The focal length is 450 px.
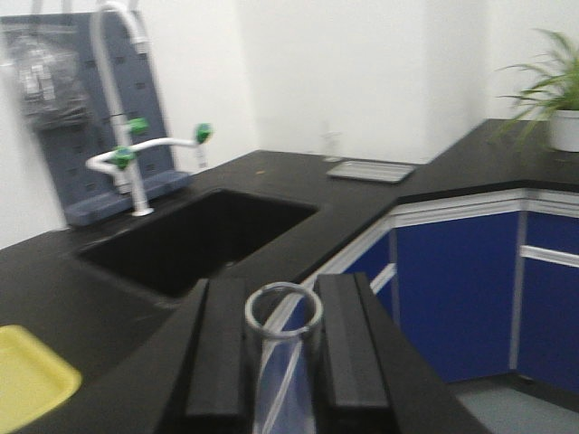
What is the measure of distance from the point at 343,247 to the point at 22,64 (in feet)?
2.848

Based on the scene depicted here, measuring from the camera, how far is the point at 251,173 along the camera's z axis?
1.523 m

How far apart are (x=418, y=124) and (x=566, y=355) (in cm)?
81.1

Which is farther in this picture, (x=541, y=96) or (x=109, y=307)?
(x=541, y=96)

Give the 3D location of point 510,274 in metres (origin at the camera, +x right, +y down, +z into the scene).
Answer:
(0.683, 0.228, 1.329)

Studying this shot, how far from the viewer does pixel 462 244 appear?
1.277 m

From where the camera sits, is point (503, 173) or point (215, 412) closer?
point (215, 412)

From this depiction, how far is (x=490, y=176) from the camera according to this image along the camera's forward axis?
1.255 meters

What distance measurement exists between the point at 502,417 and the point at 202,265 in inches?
41.31

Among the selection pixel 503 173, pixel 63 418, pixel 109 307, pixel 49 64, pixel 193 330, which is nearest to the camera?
pixel 63 418

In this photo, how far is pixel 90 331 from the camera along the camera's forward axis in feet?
2.506

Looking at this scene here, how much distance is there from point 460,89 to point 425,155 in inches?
14.00

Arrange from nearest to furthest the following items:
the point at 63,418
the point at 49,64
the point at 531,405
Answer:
the point at 63,418
the point at 49,64
the point at 531,405

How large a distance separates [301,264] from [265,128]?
0.965m

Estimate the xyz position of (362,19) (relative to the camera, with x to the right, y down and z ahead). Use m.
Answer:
(0.253, -0.544, 1.370)

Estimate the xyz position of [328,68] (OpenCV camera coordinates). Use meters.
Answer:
(0.166, -0.433, 1.498)

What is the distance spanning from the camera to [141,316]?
31.05 inches

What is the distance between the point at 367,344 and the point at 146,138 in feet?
4.509

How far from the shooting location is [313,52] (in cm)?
151.2

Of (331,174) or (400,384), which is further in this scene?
(331,174)

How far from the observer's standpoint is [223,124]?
166.4cm

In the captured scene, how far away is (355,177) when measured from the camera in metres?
1.344

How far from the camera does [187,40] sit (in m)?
1.489
